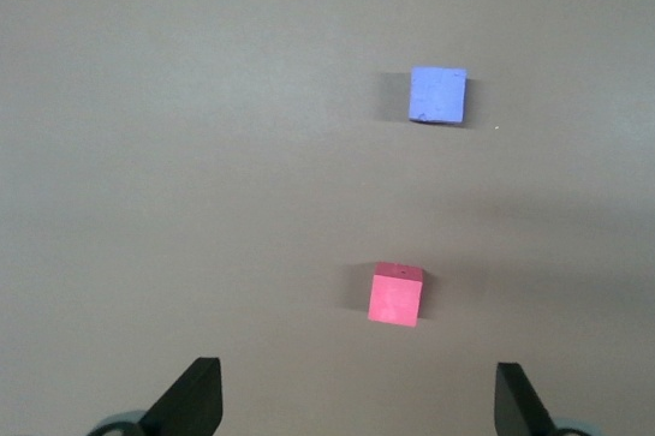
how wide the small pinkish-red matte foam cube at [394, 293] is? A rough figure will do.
63 mm.
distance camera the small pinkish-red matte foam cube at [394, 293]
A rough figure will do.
571 mm.
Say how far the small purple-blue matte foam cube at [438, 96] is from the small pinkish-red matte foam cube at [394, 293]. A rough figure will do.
240 mm.
